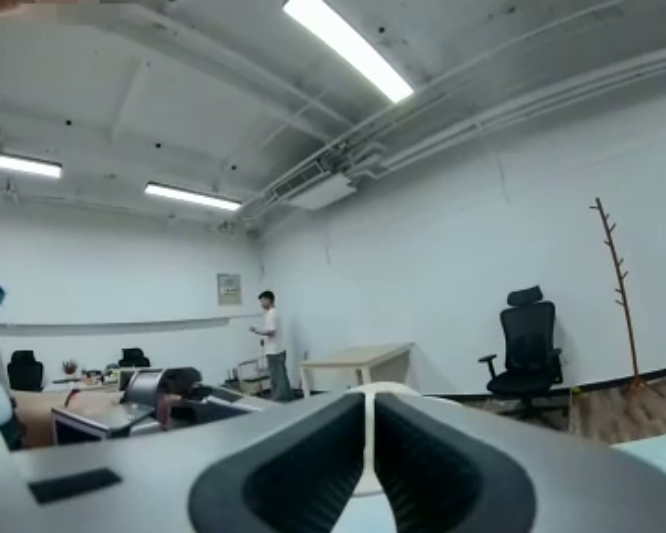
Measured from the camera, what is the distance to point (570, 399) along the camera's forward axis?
1.723 meters

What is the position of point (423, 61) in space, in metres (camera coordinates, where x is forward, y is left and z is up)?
(2.284, -0.852, 2.037)

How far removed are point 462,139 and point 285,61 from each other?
176.5 cm

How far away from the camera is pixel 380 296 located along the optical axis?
10.701 ft

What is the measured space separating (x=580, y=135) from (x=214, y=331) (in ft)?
17.058

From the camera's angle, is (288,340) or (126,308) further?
(288,340)

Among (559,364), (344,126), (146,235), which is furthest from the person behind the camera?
(146,235)

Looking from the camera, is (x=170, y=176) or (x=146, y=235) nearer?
(x=170, y=176)

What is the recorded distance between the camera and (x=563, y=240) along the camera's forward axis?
196.7 cm

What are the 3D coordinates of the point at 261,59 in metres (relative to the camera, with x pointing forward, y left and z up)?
(2.089, 0.668, 1.791)

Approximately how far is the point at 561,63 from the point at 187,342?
5.646 m

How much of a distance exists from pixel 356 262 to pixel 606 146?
9.799ft

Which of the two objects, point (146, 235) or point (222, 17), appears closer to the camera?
point (222, 17)

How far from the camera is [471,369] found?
2.487 m

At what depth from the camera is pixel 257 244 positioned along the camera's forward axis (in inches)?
196.72

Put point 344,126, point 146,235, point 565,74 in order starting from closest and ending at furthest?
1. point 565,74
2. point 344,126
3. point 146,235

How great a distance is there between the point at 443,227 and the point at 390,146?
1.126 meters

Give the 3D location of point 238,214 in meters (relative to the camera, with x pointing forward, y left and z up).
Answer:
(4.294, 1.488, 0.804)

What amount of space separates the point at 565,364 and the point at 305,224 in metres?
3.731

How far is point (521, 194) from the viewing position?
2.237 meters

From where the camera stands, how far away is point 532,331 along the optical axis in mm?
1871

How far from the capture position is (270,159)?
3429 mm

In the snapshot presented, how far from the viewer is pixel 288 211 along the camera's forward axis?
4567mm
